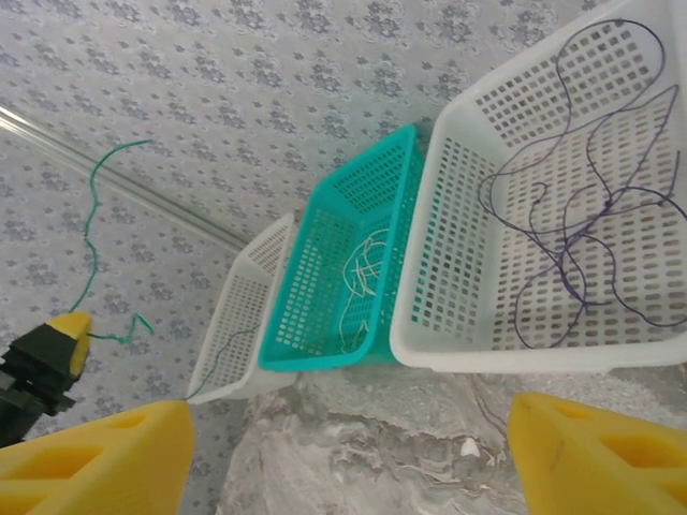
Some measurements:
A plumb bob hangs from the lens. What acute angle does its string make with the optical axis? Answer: About 62 degrees.
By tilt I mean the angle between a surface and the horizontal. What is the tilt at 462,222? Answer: About 75 degrees.
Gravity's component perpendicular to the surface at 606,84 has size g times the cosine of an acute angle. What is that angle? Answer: About 73 degrees.
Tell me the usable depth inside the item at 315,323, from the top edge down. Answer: About 10.1 centimetres.
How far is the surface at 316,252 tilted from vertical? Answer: About 11 degrees.
